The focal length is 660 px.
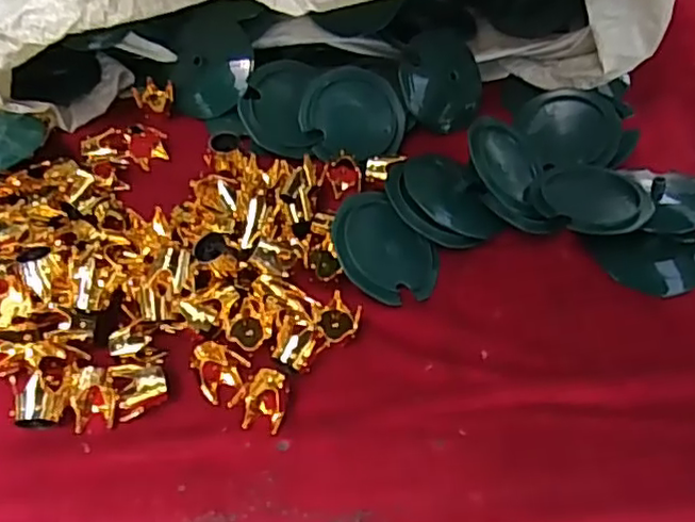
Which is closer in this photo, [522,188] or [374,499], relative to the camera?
[374,499]

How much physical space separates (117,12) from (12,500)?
0.29 metres

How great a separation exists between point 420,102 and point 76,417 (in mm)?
362

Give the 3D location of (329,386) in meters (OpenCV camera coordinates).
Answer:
(-0.010, 0.069, 0.361)

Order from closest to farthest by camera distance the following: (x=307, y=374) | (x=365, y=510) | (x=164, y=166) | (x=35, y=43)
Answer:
(x=365, y=510)
(x=307, y=374)
(x=35, y=43)
(x=164, y=166)

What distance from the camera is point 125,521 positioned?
0.32 metres

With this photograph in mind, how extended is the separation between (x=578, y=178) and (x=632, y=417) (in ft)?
0.54

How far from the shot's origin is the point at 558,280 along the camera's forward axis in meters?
0.41

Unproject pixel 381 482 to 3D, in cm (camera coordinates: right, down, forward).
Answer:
(1.7, 11.2, 33.3)

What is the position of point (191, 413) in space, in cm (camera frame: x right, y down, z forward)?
(-8.3, 8.1, 34.9)

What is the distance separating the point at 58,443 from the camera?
33.9 centimetres

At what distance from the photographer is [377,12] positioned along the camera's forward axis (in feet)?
1.66

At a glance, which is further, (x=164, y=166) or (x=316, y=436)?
(x=164, y=166)

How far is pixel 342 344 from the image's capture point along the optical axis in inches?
14.83

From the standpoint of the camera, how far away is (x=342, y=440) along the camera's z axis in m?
0.34

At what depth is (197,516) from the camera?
0.32 m

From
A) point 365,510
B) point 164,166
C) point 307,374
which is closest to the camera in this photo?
point 365,510

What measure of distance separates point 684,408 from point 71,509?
0.33 meters

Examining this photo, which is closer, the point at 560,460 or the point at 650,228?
the point at 560,460

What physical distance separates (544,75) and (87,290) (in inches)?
14.51

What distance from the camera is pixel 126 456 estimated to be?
0.34 metres

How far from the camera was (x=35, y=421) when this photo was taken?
0.34 meters

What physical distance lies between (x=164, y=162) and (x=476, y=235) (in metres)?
0.23
